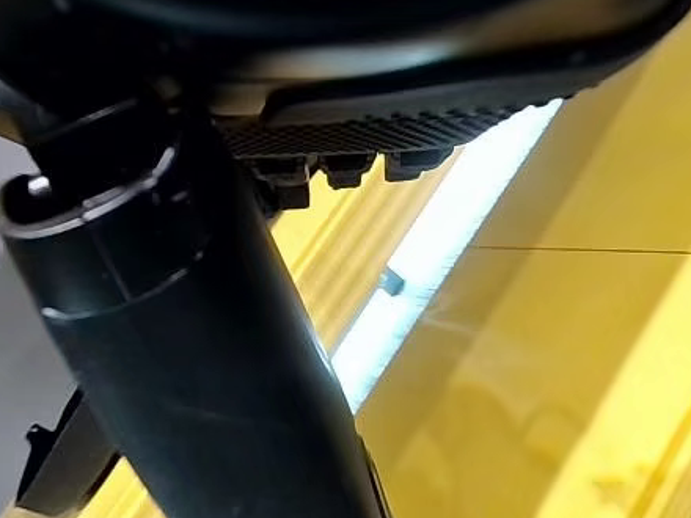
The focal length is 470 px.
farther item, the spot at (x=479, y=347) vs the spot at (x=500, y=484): the spot at (x=479, y=347)
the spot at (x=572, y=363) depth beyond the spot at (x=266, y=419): 49 centimeters
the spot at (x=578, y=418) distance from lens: 50 centimeters
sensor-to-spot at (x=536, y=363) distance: 58 centimeters
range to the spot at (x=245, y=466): 6 centimeters
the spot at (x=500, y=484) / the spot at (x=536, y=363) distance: 14 centimeters
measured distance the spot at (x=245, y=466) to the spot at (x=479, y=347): 63 centimeters
